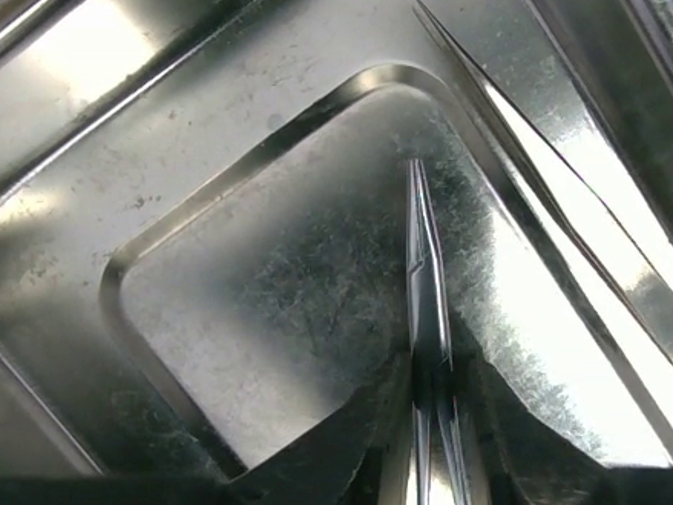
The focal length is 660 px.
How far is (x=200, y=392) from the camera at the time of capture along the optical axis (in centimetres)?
16.5

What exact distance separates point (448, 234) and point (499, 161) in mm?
20

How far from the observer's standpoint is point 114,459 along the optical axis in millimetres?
171

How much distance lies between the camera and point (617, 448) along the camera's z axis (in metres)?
0.152

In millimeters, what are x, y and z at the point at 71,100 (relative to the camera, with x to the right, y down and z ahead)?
(-54, -32, 151)

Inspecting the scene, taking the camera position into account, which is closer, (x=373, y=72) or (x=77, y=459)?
(x=373, y=72)

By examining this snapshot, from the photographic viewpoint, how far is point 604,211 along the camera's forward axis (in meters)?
0.145

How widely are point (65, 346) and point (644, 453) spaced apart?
0.143 meters

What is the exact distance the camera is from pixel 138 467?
0.171 metres

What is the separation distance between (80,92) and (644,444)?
15.1cm

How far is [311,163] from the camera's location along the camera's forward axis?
0.153 metres

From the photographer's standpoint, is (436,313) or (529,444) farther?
(436,313)

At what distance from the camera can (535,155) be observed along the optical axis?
14.5 centimetres

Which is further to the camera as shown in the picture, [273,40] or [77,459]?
[77,459]

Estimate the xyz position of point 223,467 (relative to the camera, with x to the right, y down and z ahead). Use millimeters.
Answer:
(-27, 53, 168)

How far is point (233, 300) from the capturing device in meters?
0.161

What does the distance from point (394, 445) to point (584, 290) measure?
74 millimetres

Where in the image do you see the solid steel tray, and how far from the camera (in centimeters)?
(105, 178), 16.1 centimeters
